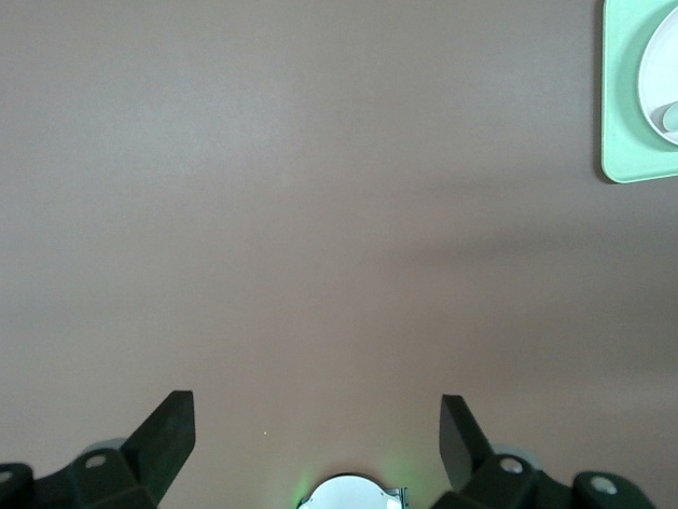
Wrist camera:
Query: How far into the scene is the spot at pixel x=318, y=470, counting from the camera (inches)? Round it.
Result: About 29in.
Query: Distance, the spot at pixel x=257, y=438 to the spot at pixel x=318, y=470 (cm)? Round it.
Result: It comes to 12cm.
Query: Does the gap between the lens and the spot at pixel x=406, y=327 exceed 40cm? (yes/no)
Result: yes
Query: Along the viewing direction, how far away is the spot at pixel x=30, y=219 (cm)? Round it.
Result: I'd estimate 63cm.
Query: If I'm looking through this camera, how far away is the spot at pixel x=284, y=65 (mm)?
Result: Depth: 575mm.
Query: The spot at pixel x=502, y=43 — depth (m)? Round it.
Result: Roughly 0.56m.
